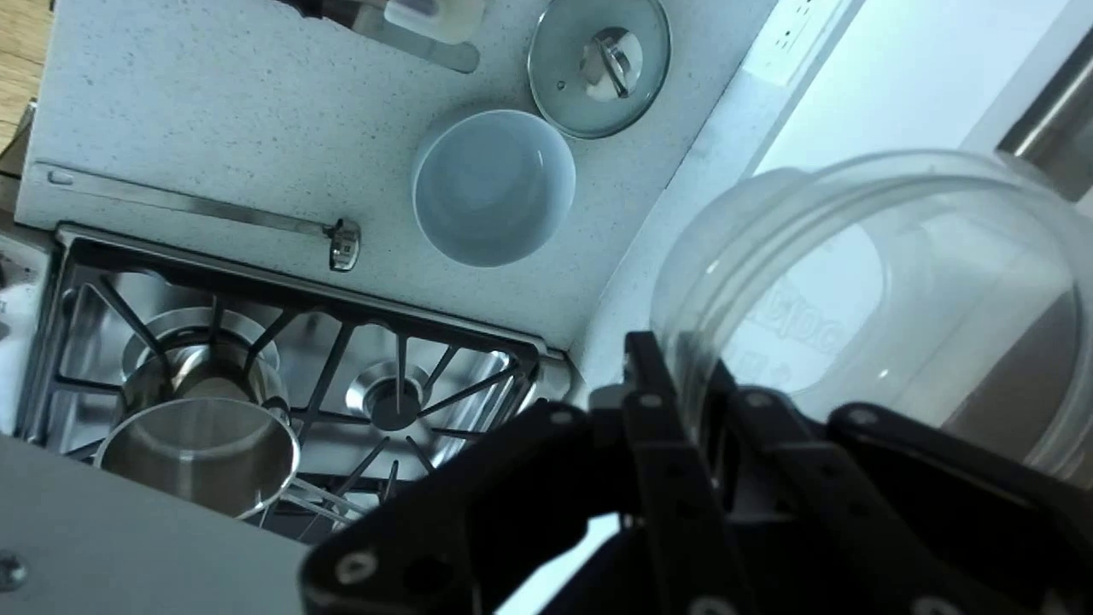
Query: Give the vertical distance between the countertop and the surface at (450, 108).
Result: approximately 0.000 m
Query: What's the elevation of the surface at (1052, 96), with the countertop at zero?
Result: approximately 0.532 m
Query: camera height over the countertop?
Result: approximately 0.646 m
